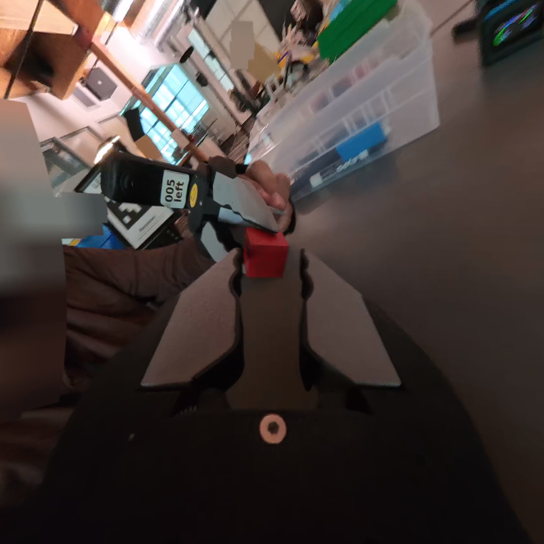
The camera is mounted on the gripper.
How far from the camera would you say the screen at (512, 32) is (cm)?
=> 26.1
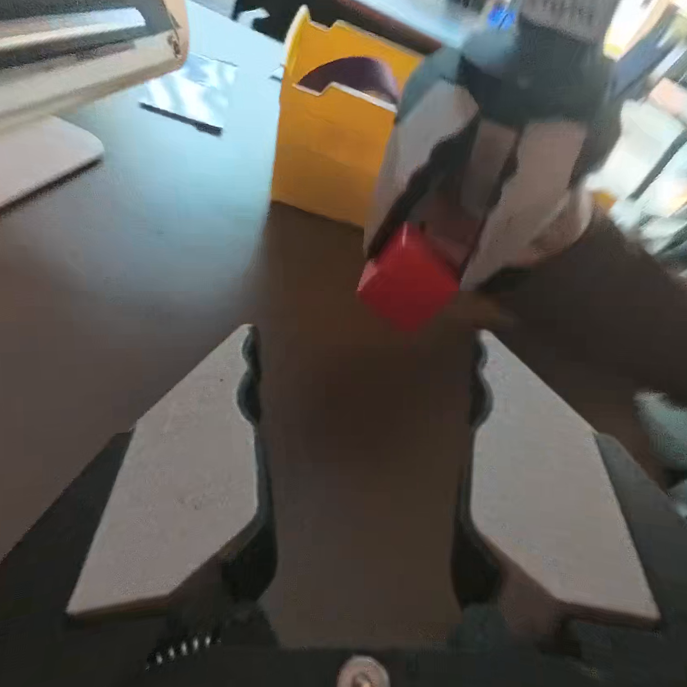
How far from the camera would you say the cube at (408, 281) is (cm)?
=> 15.5
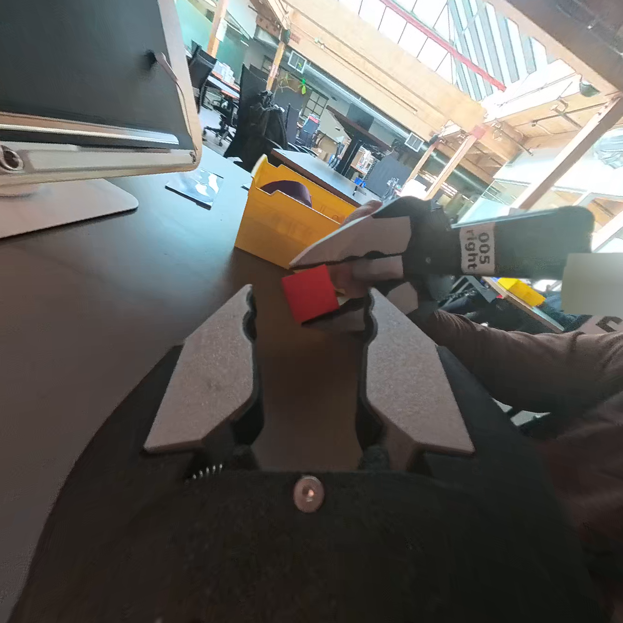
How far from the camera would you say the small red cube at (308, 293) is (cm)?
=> 14.0
